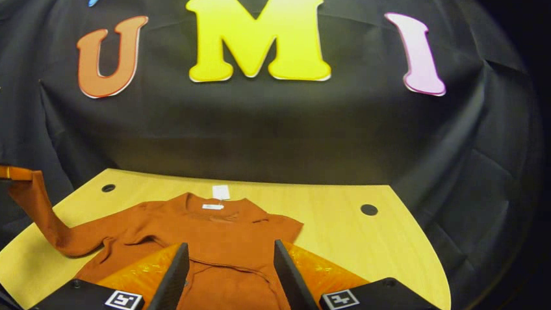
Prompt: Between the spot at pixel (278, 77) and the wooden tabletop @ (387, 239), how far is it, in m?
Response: About 0.532 metres, straight-line.

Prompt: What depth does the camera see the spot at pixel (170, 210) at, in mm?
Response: Depth: 465 millimetres.

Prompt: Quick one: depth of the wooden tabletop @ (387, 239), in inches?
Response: About 16.9 inches from the camera.

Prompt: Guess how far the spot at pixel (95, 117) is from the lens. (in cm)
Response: I'd estimate 52.1 centimetres.

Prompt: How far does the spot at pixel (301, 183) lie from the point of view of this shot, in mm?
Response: About 680 millimetres.

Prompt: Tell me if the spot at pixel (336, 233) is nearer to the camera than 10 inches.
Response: No

